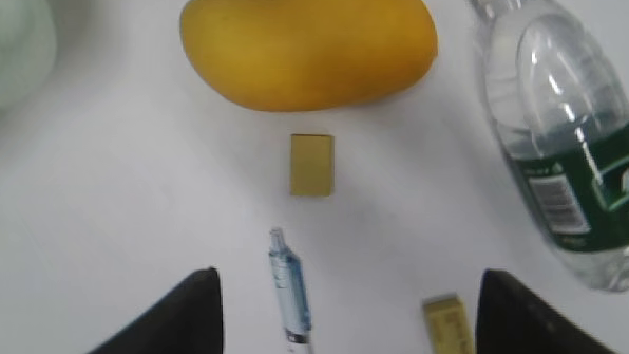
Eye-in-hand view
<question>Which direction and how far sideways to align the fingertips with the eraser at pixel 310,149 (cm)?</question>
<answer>1.7 centimeters left.</answer>
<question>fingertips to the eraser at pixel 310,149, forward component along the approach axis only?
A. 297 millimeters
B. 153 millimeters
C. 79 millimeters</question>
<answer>B</answer>
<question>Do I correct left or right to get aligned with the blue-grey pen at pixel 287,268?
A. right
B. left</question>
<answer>B</answer>
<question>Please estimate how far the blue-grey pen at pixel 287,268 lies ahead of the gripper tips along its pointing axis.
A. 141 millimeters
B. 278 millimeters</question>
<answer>A</answer>
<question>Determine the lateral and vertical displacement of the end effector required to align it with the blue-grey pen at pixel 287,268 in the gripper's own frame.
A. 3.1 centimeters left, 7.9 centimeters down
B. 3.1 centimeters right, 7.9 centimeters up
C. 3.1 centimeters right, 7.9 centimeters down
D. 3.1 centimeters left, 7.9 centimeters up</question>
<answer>A</answer>
